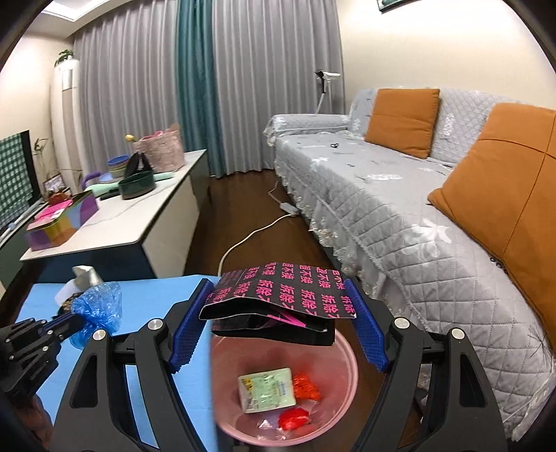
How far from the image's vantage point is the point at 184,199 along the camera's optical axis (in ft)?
2.473

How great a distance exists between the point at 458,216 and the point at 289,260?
71.2 cm

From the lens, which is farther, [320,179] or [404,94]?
[404,94]

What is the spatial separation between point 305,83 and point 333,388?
236.3cm

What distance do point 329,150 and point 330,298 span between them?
3.229 feet

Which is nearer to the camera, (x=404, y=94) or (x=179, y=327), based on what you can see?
(x=179, y=327)

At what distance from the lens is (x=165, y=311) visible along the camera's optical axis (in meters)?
0.332

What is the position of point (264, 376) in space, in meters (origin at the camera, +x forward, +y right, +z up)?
(0.394, -0.029, -0.330)

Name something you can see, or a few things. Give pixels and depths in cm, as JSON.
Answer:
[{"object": "pink bin", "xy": [334, 355], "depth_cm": 32.1}, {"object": "green packet", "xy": [268, 389], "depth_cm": 37.5}]

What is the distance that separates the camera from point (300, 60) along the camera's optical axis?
5.561 ft

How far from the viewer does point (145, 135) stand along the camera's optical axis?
5.729ft

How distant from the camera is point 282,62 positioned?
168.2 centimetres

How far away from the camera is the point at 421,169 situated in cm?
66.7

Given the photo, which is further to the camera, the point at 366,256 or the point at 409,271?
the point at 366,256

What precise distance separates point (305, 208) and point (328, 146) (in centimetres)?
40.0

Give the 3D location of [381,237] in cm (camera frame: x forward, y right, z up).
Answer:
(44.0, 23.3, -2.0)

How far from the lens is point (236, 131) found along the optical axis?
1.975 meters

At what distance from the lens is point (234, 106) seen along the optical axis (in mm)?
1840
